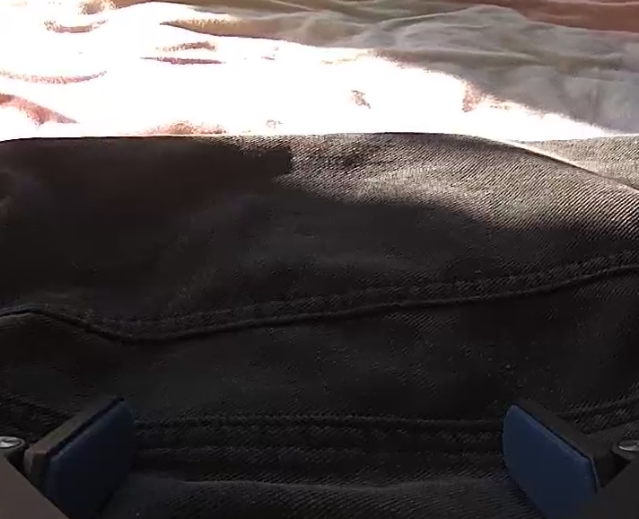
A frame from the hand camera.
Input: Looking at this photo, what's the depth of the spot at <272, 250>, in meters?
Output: Around 0.215 m.
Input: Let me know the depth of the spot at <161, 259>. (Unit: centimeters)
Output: Approximately 21.8 cm.
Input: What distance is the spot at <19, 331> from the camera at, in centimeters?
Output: Roughly 18.3 cm from the viewpoint.
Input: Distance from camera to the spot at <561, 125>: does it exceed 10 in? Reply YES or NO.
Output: YES
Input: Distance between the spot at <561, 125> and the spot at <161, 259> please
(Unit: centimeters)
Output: Estimated: 25.0 cm.
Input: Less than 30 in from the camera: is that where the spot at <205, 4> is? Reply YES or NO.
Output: YES
